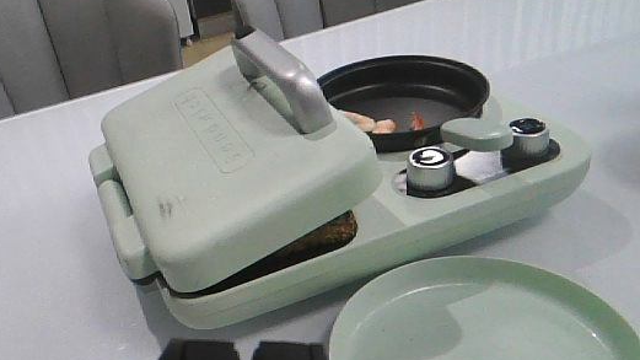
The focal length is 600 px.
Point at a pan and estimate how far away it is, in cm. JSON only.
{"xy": [434, 87], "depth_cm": 59.5}
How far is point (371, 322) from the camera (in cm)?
42.7
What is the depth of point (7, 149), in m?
0.78
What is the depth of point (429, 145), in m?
0.50
